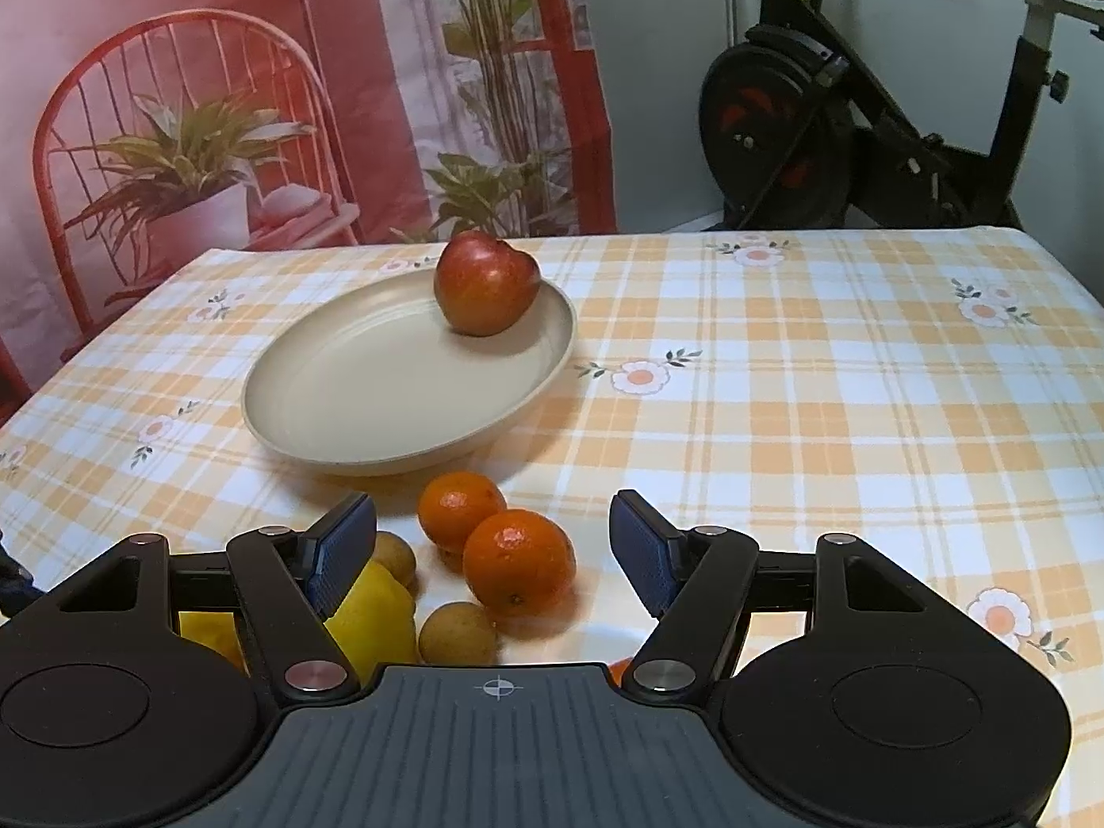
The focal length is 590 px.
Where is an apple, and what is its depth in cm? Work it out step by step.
Pixel: (485, 283)
Edges: (437, 264), (527, 309)
Span in the image = sqrt((527 - 437)**2 + (309 - 264)**2) = 101 px
Real span ~ 6.0 cm
Depth = focal length * real span / span in the image = 590 * 6.0 / 101 = 35.0 cm
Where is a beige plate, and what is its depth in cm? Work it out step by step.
Pixel: (366, 386)
Edges: (246, 422), (574, 319)
Span in the image = sqrt((574 - 246)**2 + (422 - 319)**2) = 344 px
Real span ~ 19.3 cm
Depth = focal length * real span / span in the image = 590 * 19.3 / 344 = 33.1 cm
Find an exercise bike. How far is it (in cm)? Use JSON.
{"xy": [789, 158], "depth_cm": 113.2}
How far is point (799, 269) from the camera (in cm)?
36.9
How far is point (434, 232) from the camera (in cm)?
91.2
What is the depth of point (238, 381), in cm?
39.7
